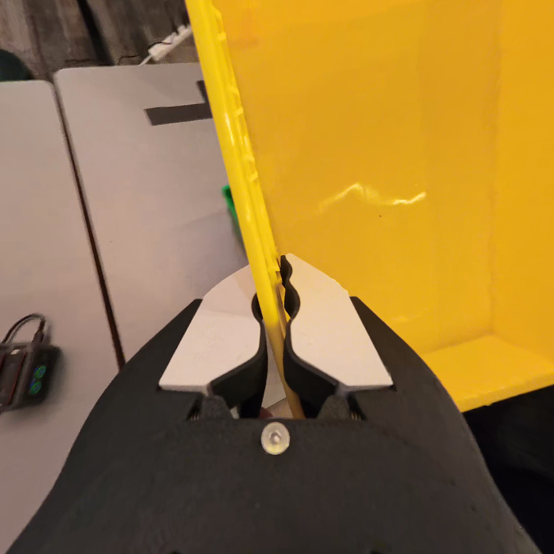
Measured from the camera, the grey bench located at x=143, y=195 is 16.6 inches away.
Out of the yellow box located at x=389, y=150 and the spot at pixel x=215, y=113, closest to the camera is the spot at pixel x=215, y=113.
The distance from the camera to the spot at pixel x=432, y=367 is 7.7 inches.
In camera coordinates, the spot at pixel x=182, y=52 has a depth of 62.1 inches.
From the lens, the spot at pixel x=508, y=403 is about 13.2 inches away.
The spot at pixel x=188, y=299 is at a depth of 14.8 inches.
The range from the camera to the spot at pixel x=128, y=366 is 2.7 inches.
